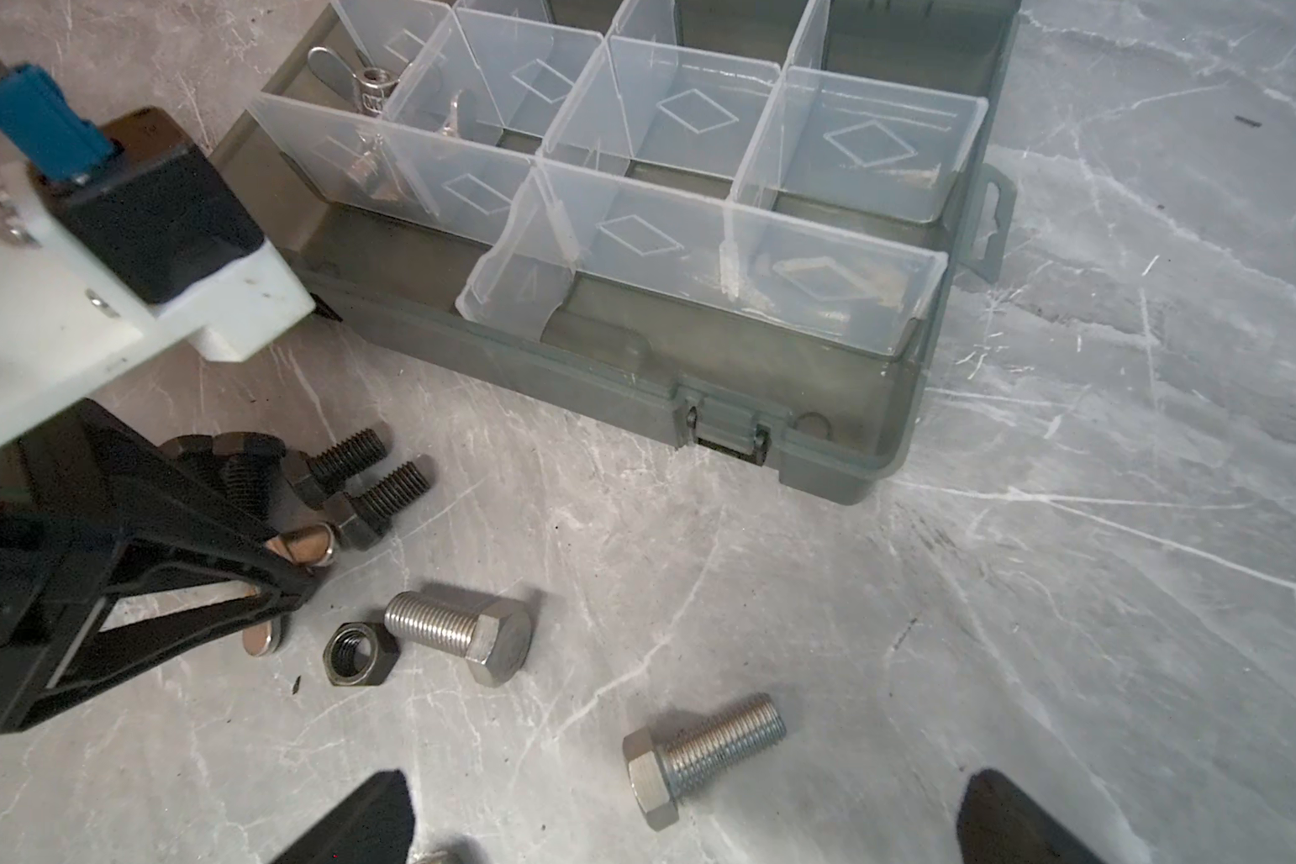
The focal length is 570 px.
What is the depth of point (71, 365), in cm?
12.2
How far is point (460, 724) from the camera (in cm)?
20.0
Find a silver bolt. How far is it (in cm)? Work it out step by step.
Pixel: (703, 757)
Edge pixels: (632, 788), (779, 714)
Size in pixels = sqrt((779 - 632)**2 + (788 - 714)**2) = 165 px
Actual size ~ 4.9 cm
Distance from the camera = focal length * actual size / size in pixels = 570 * 4.9 / 165 = 16.9 cm
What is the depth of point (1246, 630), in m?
0.184
